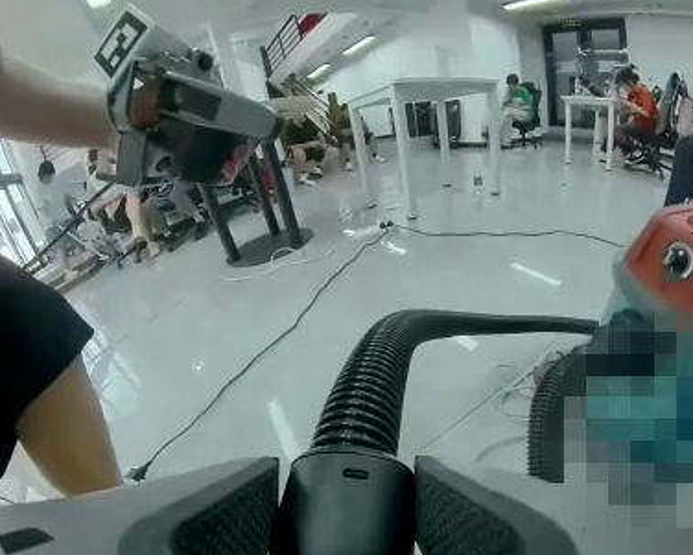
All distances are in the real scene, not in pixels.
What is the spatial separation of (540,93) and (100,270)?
24.694ft

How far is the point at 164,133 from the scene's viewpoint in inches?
8.50

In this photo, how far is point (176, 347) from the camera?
97.2 cm

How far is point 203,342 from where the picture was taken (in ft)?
3.173

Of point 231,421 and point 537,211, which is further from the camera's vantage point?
point 537,211

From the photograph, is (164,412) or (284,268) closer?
(164,412)

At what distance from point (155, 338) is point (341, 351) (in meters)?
0.889

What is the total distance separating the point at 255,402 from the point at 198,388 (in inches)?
9.15

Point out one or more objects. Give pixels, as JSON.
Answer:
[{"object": "hose", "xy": [386, 356]}]

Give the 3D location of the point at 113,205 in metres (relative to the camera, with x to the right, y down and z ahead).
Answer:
(-2.413, -0.826, 2.399)

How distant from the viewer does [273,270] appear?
1.420 m

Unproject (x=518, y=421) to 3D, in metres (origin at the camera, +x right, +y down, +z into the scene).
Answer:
(0.360, 0.286, 0.473)

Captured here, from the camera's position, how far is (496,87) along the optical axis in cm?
156.6

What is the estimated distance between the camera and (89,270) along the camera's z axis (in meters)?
2.934

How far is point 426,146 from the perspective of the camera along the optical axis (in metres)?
5.496

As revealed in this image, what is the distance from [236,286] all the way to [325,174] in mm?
3746

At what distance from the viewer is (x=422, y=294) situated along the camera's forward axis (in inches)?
37.95

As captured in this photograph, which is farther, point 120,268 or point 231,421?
point 120,268
